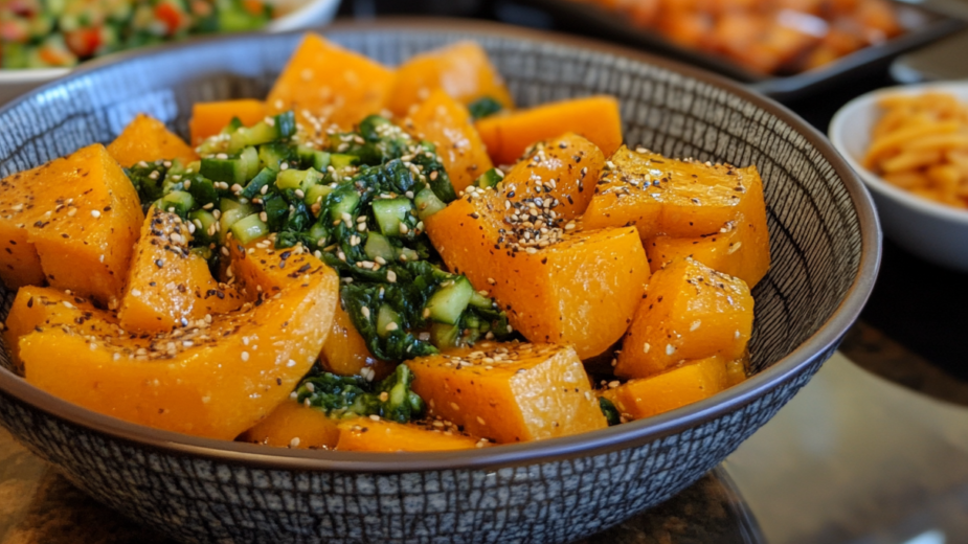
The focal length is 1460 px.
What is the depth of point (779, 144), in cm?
45.9
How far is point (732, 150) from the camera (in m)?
0.478
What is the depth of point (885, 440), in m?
0.441
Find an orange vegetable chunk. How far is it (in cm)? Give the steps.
Pixel: (194, 363)
Edge pixels: (30, 382), (327, 335)
Size in pixels = √((327 - 30)² + (382 - 335)²) = 301 px
Real size ≈ 7.5 cm
Distance from the camera = focal length × real size / size in pixels = 1460 × 7.5 / 301 = 36.4 cm
